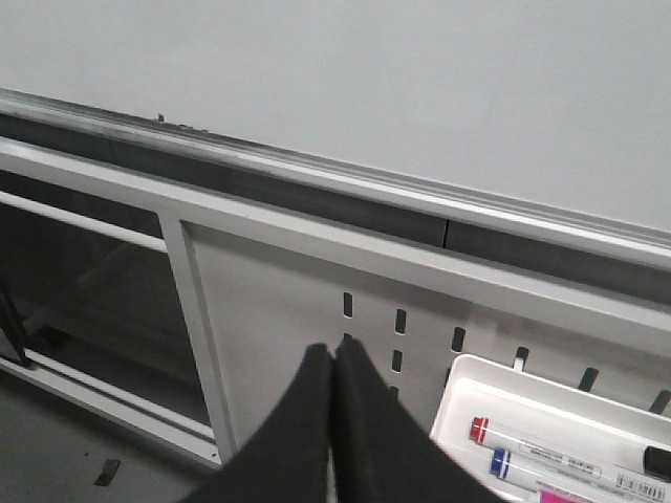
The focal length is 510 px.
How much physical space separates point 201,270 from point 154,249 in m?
0.044

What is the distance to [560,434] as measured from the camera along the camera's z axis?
1.069 feet

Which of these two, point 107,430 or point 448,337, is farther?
point 107,430

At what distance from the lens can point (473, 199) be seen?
276 mm

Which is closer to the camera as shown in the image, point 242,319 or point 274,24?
point 274,24

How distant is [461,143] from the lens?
0.260 meters

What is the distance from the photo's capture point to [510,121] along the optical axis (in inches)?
9.60

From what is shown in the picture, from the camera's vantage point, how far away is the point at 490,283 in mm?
298

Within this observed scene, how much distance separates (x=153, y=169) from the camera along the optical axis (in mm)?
369

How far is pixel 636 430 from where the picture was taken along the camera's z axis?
327mm

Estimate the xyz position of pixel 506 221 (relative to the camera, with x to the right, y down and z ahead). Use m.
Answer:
(0.088, -0.010, 0.271)

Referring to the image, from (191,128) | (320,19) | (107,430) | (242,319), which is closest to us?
(320,19)

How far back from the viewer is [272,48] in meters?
0.272

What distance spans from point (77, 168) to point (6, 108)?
2.48 inches

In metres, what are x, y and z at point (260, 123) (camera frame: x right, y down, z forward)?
(-0.047, -0.069, 0.303)

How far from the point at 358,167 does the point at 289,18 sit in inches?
3.35

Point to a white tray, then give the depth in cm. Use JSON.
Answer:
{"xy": [472, 376], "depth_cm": 35.1}

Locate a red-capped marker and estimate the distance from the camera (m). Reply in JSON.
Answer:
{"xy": [514, 441], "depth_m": 0.319}

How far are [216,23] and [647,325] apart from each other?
0.281 metres
